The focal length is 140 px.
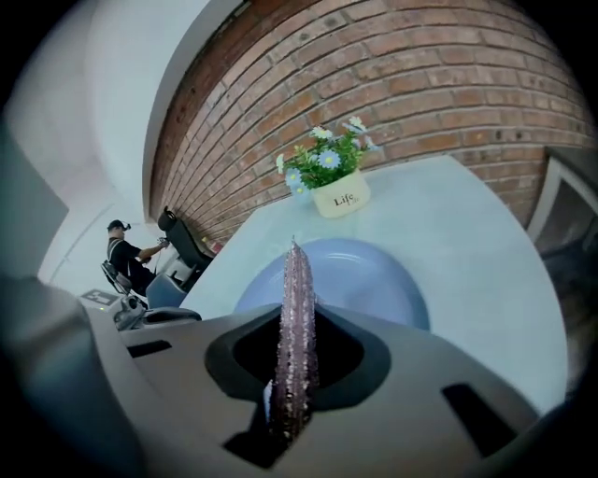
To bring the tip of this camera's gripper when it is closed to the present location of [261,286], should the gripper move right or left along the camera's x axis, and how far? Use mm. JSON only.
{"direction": "left", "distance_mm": 62}

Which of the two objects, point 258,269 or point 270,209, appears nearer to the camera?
point 258,269

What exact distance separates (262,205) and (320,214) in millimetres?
431

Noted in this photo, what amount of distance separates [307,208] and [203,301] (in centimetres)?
39.2

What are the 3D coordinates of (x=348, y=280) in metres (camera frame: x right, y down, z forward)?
(0.064, 0.058, 0.178)

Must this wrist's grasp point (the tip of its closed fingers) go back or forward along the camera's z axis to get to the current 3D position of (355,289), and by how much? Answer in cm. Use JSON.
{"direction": "forward", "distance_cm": 5.9}

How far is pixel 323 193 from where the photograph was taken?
27.3cm

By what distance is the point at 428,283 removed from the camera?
4.98 inches

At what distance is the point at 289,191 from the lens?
22.24 inches

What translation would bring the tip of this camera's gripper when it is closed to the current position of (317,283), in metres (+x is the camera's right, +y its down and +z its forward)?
(0.031, 0.016, 0.095)

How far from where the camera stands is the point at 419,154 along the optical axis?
305 millimetres

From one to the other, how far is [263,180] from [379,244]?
0.522 meters

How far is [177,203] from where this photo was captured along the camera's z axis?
998 millimetres

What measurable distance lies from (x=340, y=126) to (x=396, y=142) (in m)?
0.167

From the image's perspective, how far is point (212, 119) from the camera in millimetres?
412

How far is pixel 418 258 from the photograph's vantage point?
15.3cm

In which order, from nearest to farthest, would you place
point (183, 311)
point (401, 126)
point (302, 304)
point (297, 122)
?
point (302, 304) → point (183, 311) → point (401, 126) → point (297, 122)

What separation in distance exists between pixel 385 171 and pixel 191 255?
5.016ft

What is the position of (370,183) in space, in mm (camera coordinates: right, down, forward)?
(184, -140, 340)

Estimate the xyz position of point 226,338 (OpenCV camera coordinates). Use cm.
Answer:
(-3.1, 4.3, 4.8)

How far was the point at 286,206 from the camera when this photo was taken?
50.8cm

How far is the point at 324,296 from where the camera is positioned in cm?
18.2

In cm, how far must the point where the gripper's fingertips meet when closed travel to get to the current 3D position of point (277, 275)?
14.5

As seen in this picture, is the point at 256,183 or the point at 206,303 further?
the point at 256,183

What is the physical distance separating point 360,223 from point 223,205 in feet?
2.602

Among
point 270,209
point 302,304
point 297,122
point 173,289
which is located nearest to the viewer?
point 302,304
